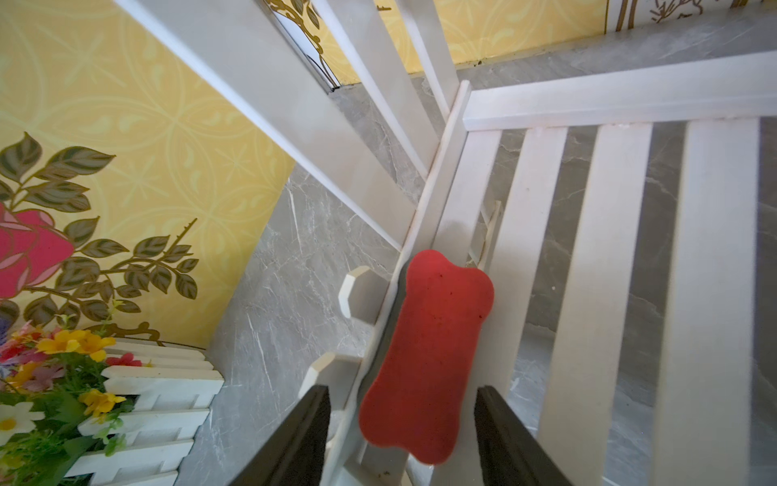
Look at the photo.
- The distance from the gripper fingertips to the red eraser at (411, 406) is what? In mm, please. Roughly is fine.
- Approximately 10 millimeters
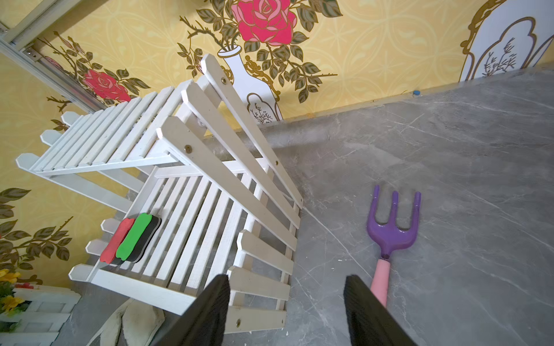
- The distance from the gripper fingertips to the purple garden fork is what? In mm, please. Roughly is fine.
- Approximately 276 millimeters
